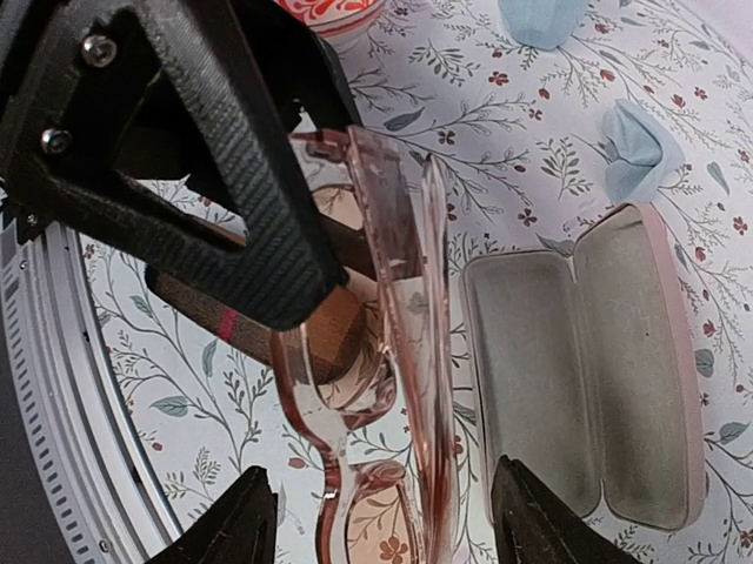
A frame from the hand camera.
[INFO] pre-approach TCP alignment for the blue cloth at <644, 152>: Right 19.4 centimetres / up 7.0 centimetres.
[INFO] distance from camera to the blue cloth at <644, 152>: 24.0 centimetres.
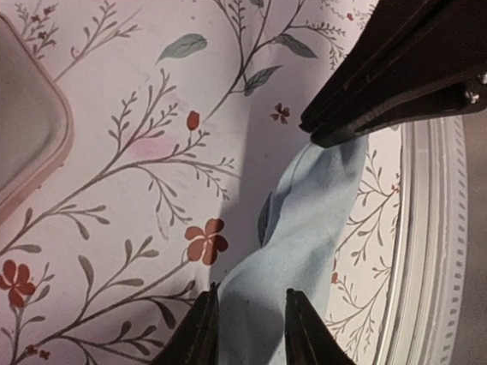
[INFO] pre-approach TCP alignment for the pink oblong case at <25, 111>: Left 7.9 centimetres / up 6.6 centimetres.
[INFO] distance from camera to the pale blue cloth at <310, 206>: 12.4 centimetres.
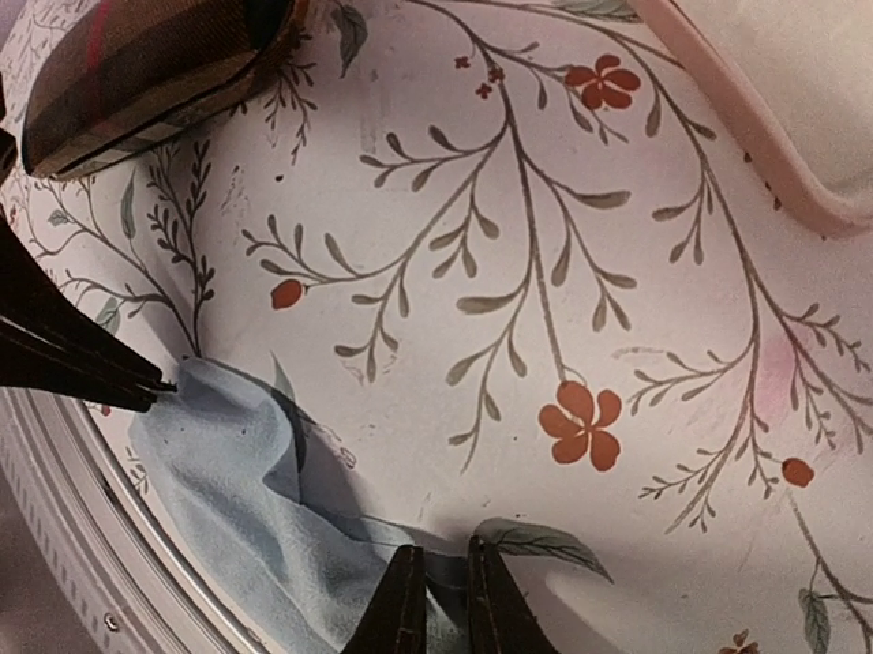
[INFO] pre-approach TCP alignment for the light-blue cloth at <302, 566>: Left 3.5 centimetres / down 0.9 centimetres.
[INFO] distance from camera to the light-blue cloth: 10.0 centimetres.
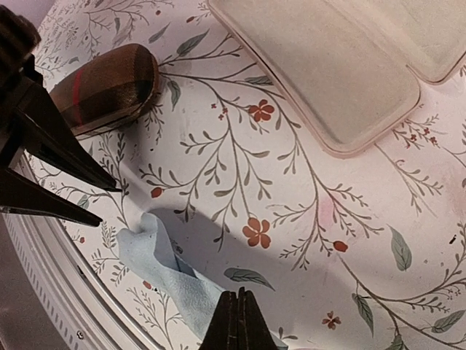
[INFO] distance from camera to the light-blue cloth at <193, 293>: 11.3 centimetres.
